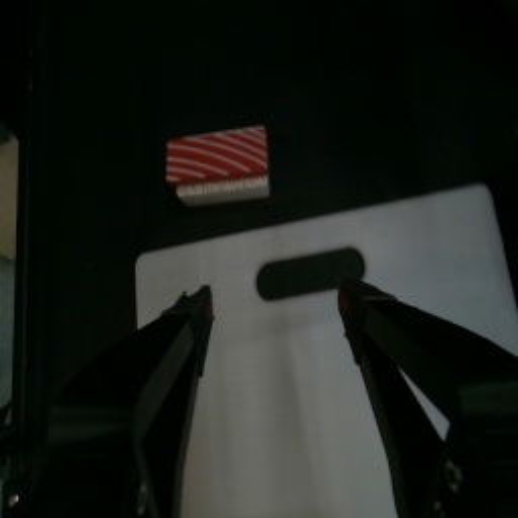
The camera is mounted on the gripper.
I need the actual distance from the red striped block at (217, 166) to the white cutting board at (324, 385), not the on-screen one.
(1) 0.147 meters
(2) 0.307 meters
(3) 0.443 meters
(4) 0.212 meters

1

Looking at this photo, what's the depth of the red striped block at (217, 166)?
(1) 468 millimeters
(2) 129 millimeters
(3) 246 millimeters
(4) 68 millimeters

3

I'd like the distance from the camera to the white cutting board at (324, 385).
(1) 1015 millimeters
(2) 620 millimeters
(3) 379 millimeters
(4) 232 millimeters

4

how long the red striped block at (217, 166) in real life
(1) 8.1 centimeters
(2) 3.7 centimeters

1

